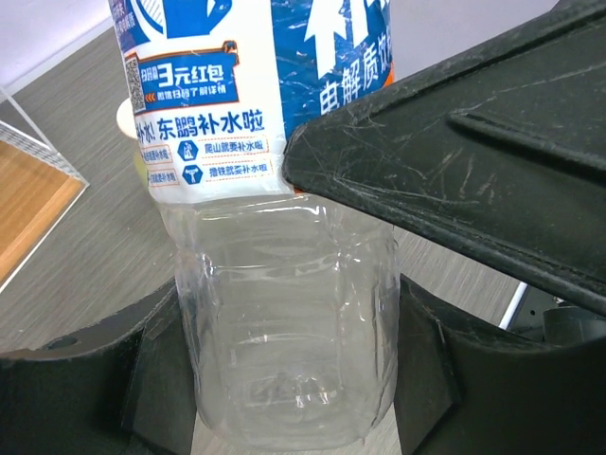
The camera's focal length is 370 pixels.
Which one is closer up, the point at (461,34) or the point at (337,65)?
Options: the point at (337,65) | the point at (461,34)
the point at (337,65)
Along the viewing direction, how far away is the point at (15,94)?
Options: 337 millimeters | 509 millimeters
509 millimeters
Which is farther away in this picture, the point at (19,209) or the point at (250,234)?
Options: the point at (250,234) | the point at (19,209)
the point at (19,209)
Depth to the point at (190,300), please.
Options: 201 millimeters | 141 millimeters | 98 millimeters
98 millimeters
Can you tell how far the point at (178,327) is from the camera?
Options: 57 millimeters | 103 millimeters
103 millimeters
